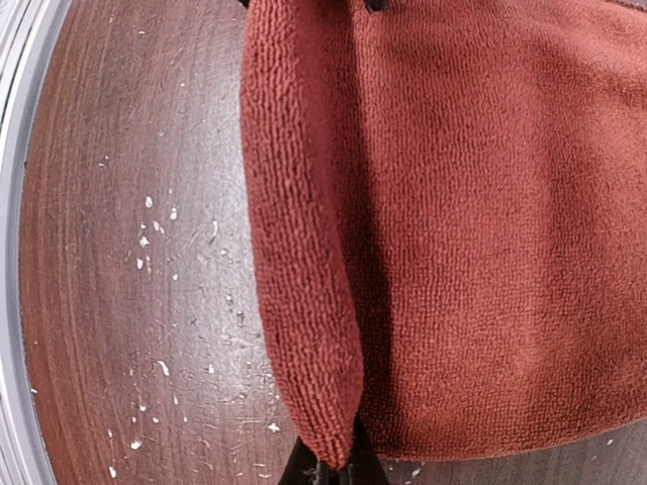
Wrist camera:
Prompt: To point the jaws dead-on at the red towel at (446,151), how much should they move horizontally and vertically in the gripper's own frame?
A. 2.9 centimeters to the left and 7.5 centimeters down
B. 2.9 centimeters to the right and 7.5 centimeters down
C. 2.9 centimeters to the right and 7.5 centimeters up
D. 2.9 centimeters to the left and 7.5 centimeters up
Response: C

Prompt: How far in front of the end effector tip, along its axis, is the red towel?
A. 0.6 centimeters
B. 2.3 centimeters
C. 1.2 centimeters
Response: B

